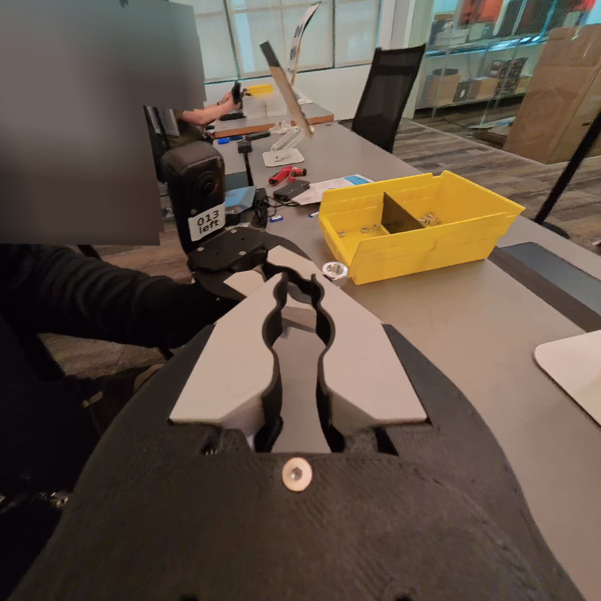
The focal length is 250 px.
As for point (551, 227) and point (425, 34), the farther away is point (425, 34).
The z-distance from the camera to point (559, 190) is 1.39 metres.
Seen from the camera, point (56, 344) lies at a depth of 1.39 metres.
